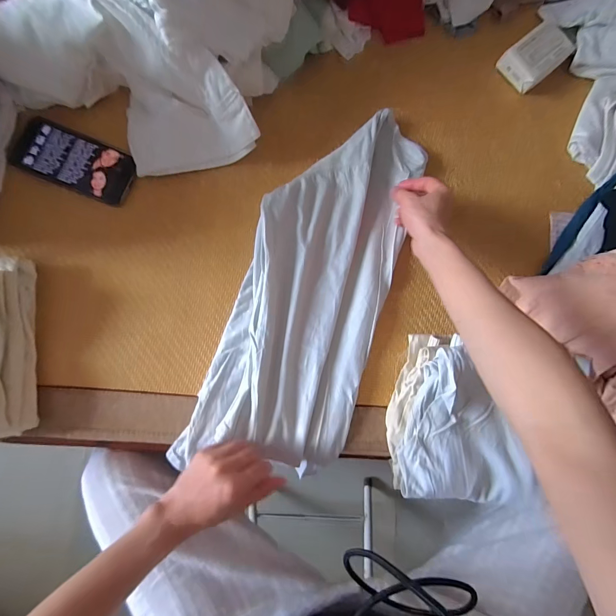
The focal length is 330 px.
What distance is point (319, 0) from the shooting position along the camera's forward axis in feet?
1.510

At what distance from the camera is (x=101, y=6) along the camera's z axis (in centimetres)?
34.4

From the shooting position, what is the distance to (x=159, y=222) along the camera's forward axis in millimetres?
439

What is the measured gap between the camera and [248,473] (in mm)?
354

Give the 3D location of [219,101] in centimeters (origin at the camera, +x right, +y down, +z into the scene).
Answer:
(-10.8, -25.1, 40.5)

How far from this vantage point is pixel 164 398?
0.415 meters

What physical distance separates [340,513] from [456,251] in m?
0.757

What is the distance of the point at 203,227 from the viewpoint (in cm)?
44.4

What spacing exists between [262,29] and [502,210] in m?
0.409

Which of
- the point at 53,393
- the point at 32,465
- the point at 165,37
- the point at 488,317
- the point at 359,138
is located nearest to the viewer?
the point at 488,317

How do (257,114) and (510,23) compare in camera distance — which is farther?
(510,23)

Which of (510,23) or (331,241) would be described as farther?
(510,23)

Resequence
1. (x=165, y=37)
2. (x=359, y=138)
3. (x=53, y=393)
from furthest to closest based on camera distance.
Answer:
1. (x=359, y=138)
2. (x=53, y=393)
3. (x=165, y=37)

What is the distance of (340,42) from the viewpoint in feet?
1.584

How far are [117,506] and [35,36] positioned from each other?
21.01 inches

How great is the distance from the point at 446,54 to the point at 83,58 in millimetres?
501

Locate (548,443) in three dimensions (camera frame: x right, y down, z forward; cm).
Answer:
(17.4, 9.8, 24.1)

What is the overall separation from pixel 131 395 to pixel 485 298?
1.350ft

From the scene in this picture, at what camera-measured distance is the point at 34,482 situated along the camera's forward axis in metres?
1.084

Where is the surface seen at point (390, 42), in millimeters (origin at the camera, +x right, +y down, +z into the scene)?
(124, -402, 504)

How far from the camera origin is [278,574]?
0.407 metres

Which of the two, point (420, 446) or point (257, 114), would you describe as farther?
point (257, 114)

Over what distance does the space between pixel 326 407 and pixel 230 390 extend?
124 mm
